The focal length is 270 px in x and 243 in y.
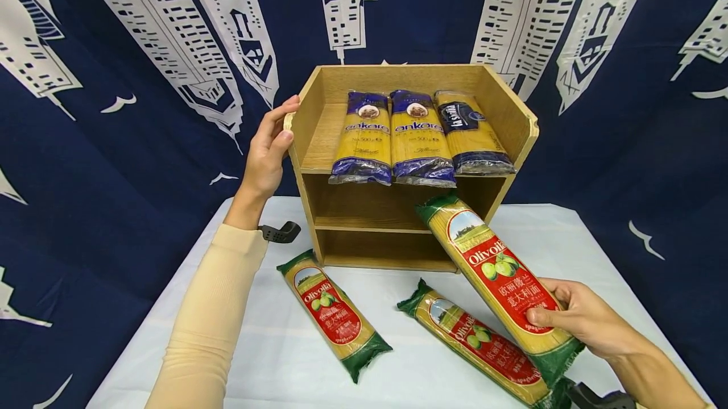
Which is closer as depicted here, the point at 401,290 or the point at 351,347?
the point at 351,347

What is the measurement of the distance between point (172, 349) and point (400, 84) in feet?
1.906

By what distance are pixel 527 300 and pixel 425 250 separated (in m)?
0.288

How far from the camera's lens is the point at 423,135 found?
41.0 centimetres

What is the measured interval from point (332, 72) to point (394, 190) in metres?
0.292

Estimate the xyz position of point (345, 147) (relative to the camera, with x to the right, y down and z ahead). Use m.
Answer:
(-0.017, -0.094, 0.398)

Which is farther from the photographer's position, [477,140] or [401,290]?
[401,290]

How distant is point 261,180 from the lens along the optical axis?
1.191ft

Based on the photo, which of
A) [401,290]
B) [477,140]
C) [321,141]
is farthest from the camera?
[401,290]

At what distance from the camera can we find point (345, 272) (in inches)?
24.39

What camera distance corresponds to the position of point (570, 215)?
2.408 ft

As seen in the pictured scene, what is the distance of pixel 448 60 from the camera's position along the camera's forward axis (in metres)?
0.503

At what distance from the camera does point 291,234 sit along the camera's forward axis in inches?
16.25

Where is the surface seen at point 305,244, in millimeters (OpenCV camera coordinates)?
(-129, 109, 681)

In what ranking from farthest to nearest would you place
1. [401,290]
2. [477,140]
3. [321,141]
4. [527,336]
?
1. [401,290]
2. [321,141]
3. [477,140]
4. [527,336]

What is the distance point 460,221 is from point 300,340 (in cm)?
38.0

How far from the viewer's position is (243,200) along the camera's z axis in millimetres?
369

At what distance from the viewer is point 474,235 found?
15.20 inches

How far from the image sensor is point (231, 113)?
60.9 cm

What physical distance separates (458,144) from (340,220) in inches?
10.07

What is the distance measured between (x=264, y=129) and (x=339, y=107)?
23.6 centimetres

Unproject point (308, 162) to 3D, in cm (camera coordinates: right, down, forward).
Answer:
(-7.4, -7.2, 41.4)

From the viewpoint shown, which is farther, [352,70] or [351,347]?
[352,70]
